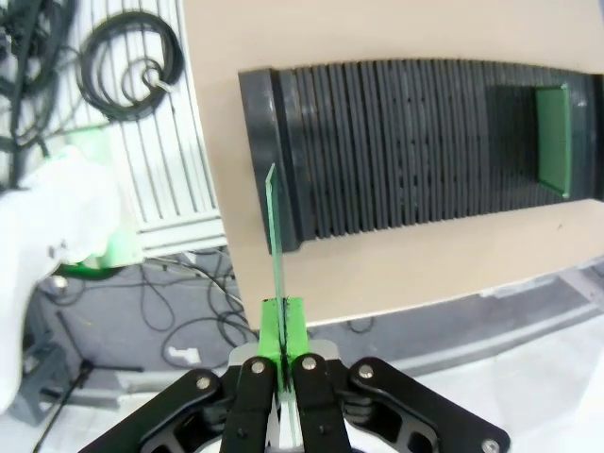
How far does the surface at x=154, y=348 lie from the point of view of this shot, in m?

1.48 m

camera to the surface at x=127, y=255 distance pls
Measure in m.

0.52 m

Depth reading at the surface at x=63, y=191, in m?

0.38 m

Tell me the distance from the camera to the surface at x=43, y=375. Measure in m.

1.38 m

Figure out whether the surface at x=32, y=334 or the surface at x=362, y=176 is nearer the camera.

the surface at x=362, y=176

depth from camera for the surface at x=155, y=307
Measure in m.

1.40 m

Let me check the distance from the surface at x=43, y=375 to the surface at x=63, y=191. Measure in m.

1.72 m

